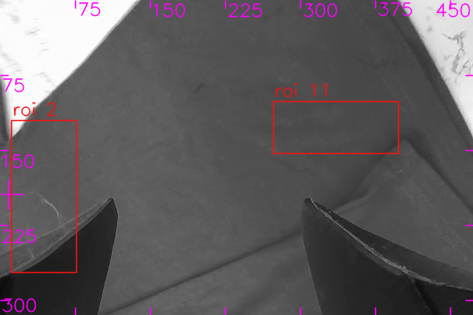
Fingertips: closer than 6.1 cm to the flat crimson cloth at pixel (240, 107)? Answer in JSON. {"answer": false}
